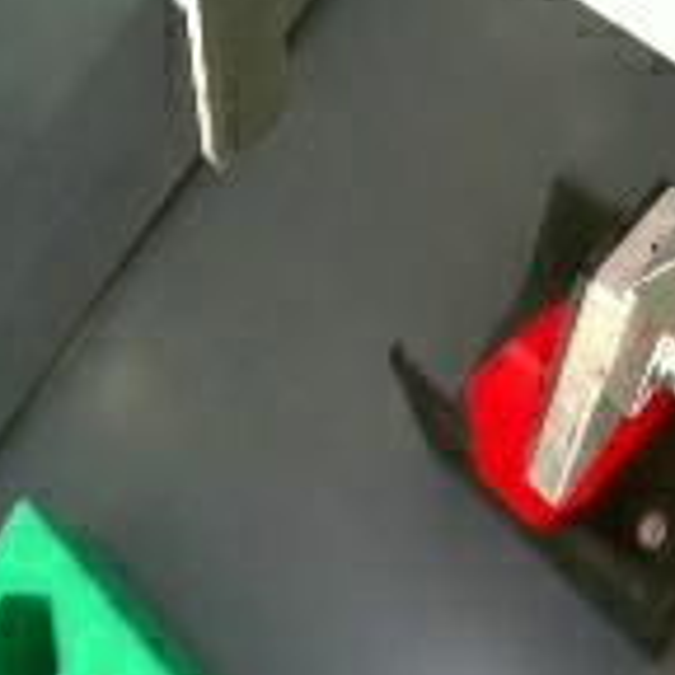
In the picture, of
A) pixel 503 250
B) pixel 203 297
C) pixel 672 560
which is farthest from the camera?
pixel 203 297

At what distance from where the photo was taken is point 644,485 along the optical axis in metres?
0.303

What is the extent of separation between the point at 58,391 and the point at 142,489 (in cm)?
8.4

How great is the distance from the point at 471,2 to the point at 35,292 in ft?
0.934

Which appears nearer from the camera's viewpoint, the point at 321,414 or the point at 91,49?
the point at 321,414

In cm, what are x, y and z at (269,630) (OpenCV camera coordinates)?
(-3.2, 10.4, 34.1)

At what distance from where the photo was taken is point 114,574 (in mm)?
370

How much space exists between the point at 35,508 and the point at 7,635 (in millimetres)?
48

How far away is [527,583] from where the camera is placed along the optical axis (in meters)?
0.311

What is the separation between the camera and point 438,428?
30.3 centimetres

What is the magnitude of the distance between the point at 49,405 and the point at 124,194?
10.5 cm

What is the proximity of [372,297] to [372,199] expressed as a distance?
0.156 feet

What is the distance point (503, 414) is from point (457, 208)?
0.156 m

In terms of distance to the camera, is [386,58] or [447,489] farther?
[386,58]

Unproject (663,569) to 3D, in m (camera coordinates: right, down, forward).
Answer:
(0.131, 0.070, 0.289)

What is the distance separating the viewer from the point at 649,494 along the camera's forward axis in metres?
0.301

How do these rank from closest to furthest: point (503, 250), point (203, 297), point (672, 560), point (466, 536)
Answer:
point (672, 560) < point (466, 536) < point (503, 250) < point (203, 297)

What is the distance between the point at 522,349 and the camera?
0.241m

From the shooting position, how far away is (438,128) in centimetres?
41.4

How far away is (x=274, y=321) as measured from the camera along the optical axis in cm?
40.4

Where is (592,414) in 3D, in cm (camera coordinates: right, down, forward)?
(3.9, 0.9, 11.2)

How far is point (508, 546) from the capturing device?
0.319m

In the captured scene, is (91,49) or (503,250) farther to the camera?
(91,49)
